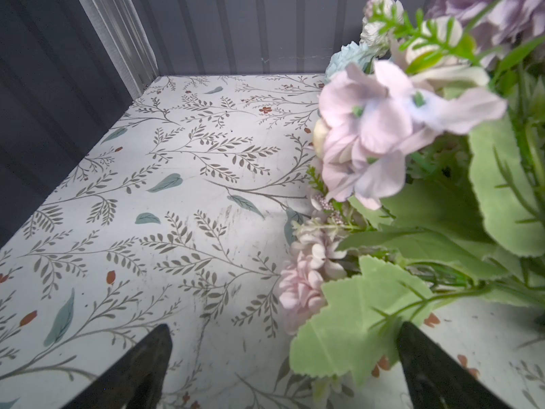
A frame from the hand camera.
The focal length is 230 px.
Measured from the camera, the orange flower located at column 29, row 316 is 15 centimetres away.
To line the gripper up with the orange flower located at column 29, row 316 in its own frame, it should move 17 centimetres to the left and 4 centimetres down.
